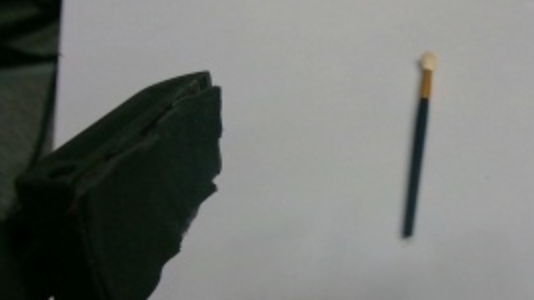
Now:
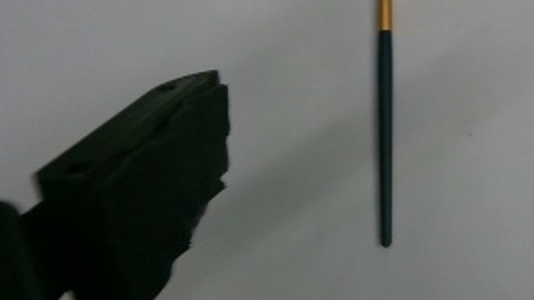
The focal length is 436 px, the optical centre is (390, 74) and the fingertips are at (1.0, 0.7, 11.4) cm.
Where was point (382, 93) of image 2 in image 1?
[418, 136]
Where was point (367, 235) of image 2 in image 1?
[389, 231]
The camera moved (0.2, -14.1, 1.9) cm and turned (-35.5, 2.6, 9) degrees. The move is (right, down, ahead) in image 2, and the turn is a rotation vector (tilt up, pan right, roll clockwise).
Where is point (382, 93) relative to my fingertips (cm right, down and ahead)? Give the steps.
In image 1: (418, 136)
Lens distortion: small
With the camera's turn undone = (418, 136) rotated by (35.5, -2.6, -9) degrees = (387, -155)
Disparity in y = -155 - 93 = -248 px
Pixels from centre = -155 - 74 = -229 px
Depth = (focal length * move down - pixels from centre * move ahead) / disparity = (436 * (-14.1) - (-229) * 1.9) / (-248) = (-6147.6 - (-435.1)) / (-248) = -5712.5 / (-248) = 23.0 cm
Right of the camera = (x - centre x) * depth / focal length = (382 - 390) * 23.0 / 436 = -0.4 cm
Down from the camera = (y - centre y) * depth / focal length = (93 - 74) * 23.0 / 436 = 1.0 cm
Offset = (right, down, depth) - fingertips = (-0.4, 1.0, 23.0) - (1.0, 0.7, 11.4) = (-1.4, 0.3, 11.6) cm
Between the fingers? no
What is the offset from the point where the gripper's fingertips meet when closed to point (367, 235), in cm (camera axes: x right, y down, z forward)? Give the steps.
In image 1: (389, 231)
Lens distortion: small
With the camera's turn undone = (389, 231) rotated by (35.5, -2.6, -9) degrees = (371, -48)
Disparity in y = -48 - 235 = -283 px
Pixels from centre = -48 - 74 = -122 px
Depth = (focal length * move down - pixels from centre * move ahead) / disparity = (436 * (-14.1) - (-122) * 1.9) / (-283) = (-6147.6 - (-231.8)) / (-283) = -5915.8 / (-283) = 20.9 cm
Right of the camera = (x - centre x) * depth / focal length = (367 - 390) * 20.9 / 436 = -1.1 cm
Down from the camera = (y - centre y) * depth / focal length = (235 - 74) * 20.9 / 436 = 7.7 cm
Offset = (right, down, depth) - fingertips = (-1.1, 7.7, 20.9) - (1.0, 0.7, 11.4) = (-2.1, 7.0, 9.5) cm
Between the fingers? no
